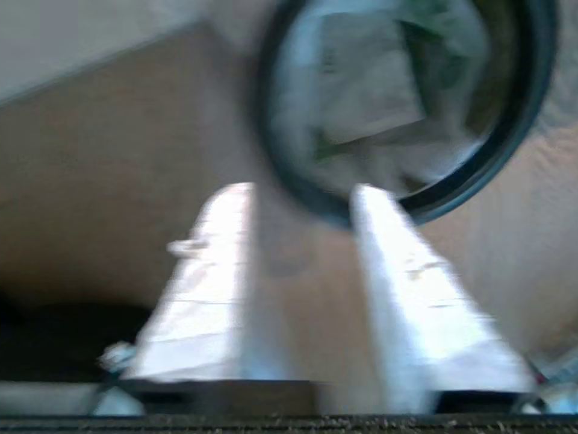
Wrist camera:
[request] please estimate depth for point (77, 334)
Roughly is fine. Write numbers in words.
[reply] five hundred fifty-six millimetres
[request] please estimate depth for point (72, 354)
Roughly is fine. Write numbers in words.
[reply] five hundred millimetres
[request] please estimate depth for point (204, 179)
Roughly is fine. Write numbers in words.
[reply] six hundred six millimetres
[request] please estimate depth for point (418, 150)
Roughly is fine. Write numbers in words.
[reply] six hundred fifty-four millimetres
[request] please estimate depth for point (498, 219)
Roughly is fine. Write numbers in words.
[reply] eight hundred twenty-one millimetres
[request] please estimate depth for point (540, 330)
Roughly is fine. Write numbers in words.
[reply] nine hundred seventy-eight millimetres
